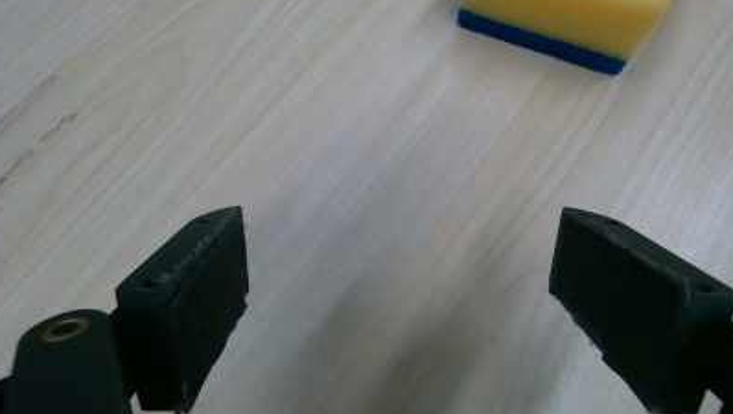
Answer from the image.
Input: Looking at this photo, is the surface at (150, 302) or the surface at (663, 232) farther from where the picture was taken?
Output: surface at (663, 232)
